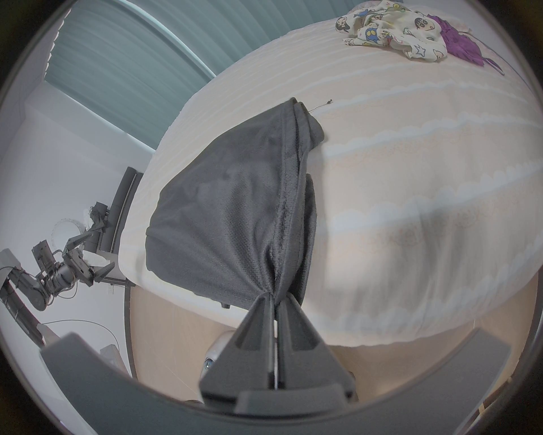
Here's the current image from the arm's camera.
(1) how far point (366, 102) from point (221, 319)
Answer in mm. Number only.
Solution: 310
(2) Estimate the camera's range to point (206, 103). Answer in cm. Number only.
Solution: 49.7
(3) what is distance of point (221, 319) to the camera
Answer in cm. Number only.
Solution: 14.6
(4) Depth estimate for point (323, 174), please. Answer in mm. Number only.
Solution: 129
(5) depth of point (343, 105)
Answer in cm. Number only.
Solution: 14.2
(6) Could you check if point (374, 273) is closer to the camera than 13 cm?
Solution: Yes.
